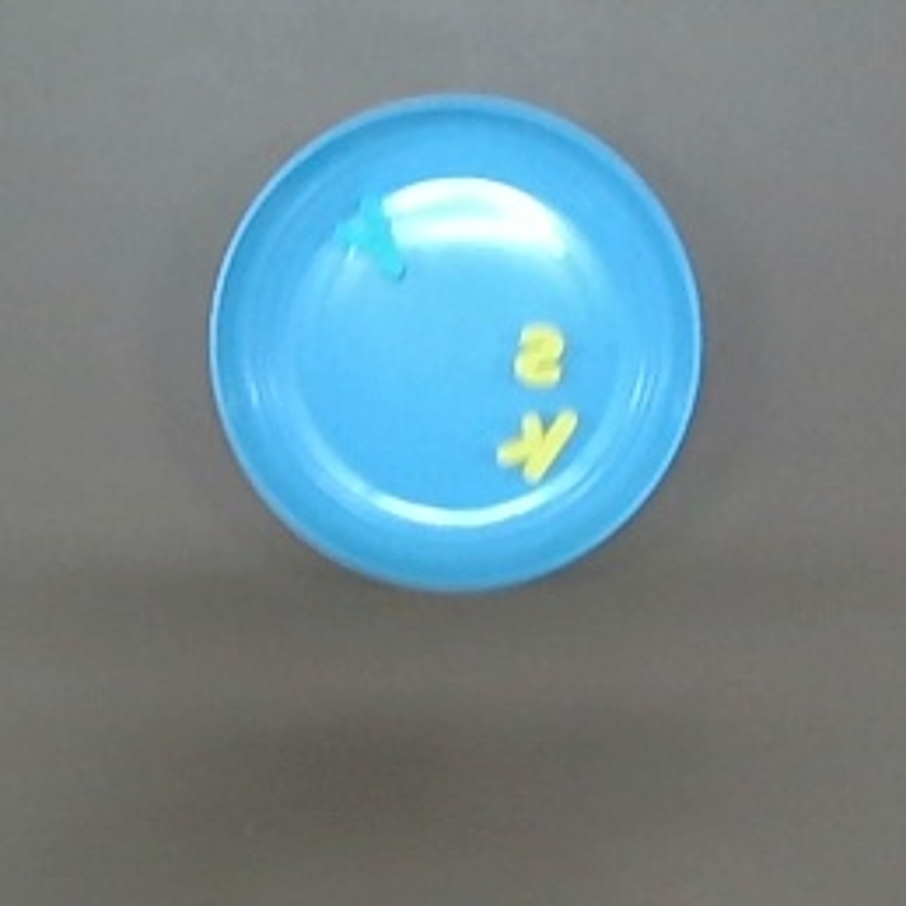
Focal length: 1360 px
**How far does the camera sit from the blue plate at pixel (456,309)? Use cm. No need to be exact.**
56 centimeters

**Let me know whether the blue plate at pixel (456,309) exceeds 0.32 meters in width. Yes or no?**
no

